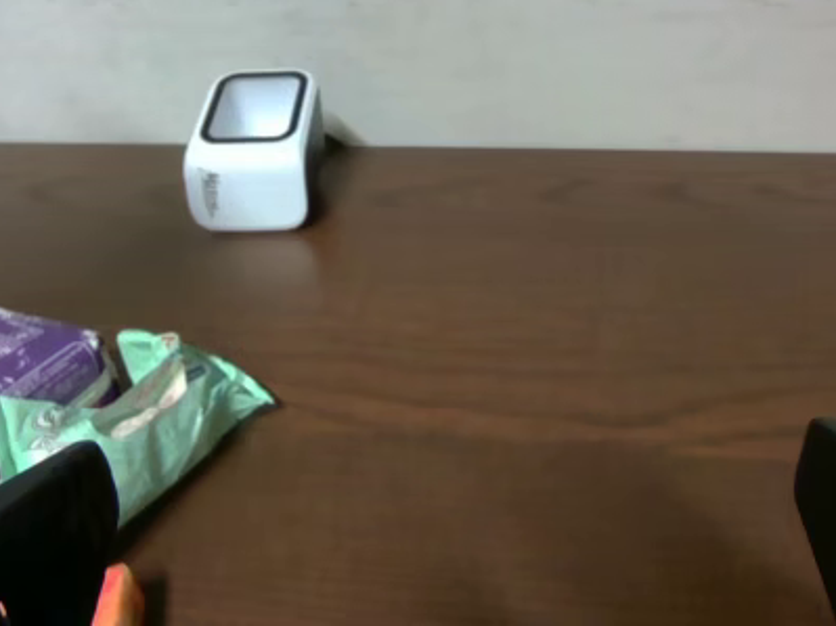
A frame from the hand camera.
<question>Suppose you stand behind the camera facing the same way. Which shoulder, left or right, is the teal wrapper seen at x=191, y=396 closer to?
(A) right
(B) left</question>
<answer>B</answer>
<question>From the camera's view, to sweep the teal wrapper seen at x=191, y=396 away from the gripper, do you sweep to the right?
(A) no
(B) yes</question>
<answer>A</answer>
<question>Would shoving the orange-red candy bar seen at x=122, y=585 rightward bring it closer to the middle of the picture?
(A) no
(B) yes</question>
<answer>B</answer>
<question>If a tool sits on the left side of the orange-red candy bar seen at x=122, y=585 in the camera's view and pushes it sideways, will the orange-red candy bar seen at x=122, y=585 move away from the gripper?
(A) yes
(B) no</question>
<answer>B</answer>
